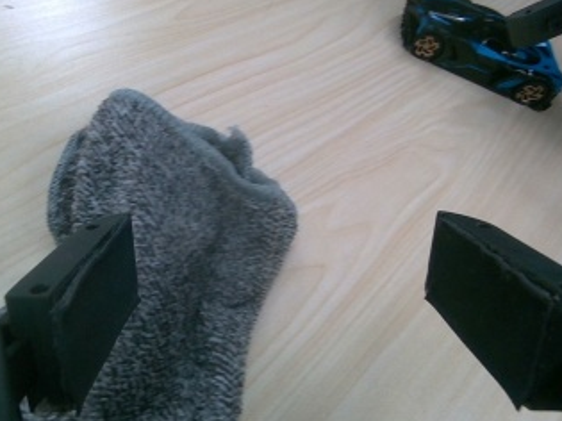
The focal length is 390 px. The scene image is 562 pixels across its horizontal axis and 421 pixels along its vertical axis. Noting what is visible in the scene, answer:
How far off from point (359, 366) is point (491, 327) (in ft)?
0.372

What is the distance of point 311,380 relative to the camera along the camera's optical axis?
0.171m

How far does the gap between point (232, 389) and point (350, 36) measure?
0.267 metres

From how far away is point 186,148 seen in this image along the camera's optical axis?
15.0 cm

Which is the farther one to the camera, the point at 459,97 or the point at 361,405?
the point at 459,97

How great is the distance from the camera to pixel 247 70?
0.248 metres

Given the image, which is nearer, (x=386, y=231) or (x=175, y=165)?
(x=175, y=165)

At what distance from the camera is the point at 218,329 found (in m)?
0.140

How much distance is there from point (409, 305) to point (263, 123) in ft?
0.423

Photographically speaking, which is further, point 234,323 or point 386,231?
point 386,231

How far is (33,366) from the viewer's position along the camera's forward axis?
58 millimetres

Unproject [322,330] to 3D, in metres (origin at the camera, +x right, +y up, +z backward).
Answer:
(0.019, -0.056, -0.183)

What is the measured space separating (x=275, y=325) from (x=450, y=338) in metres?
0.093

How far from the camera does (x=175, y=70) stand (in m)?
0.229

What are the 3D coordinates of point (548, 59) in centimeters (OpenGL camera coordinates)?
(20.4, 11.5, -31.5)

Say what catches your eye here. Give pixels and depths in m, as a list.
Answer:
- grey sock [172,291]: 0.132 m

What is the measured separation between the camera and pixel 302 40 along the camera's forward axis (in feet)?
0.918

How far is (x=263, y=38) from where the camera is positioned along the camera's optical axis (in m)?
0.267
